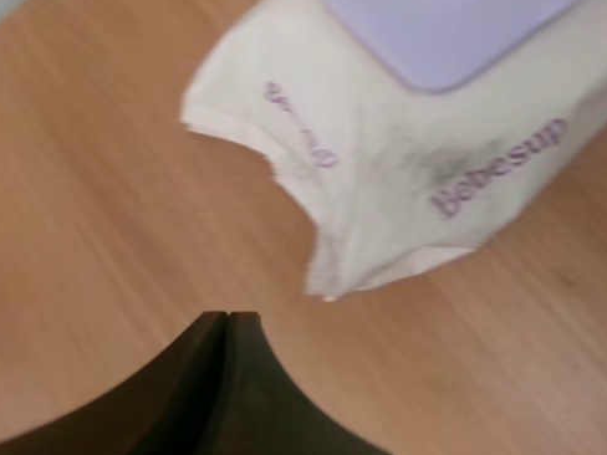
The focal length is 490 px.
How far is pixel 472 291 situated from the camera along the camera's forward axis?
0.213m

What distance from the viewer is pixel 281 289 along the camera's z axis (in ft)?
0.751

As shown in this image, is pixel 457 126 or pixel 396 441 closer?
pixel 457 126

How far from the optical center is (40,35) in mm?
284

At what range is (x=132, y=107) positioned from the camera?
10.29 inches

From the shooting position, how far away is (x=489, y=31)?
0.152 m

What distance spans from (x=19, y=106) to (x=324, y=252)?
0.711ft

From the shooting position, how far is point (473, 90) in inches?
6.12

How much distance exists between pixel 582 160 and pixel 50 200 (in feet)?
0.878

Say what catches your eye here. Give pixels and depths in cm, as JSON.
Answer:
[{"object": "pack", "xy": [422, 152], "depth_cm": 16.1}]

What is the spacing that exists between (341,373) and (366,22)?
145 mm

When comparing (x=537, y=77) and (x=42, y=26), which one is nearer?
(x=537, y=77)

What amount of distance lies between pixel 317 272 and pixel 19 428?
0.184m

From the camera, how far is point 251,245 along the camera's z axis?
0.235 m

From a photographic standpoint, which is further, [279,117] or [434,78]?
[279,117]

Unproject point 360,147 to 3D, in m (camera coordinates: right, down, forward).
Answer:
(0.019, -0.028, 0.167)

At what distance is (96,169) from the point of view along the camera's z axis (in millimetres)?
260

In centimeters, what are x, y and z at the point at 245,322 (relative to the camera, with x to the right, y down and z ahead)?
(-1.4, 2.3, 11.9)
